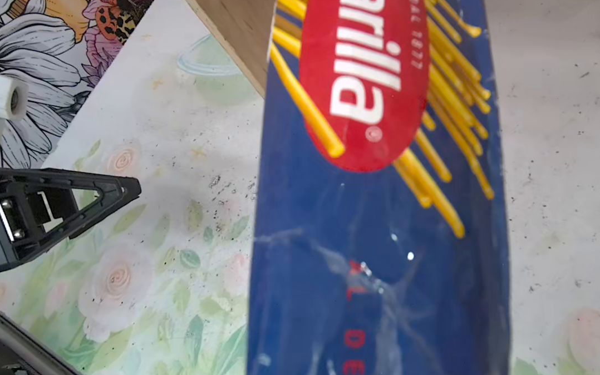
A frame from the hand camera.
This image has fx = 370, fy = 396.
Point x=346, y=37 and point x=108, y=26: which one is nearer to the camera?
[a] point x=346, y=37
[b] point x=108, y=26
a
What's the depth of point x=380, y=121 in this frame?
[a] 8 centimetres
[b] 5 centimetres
a
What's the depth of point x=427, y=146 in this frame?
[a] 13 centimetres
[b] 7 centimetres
b
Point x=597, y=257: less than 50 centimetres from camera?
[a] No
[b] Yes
b
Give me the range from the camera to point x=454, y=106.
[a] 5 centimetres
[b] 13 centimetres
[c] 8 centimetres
c
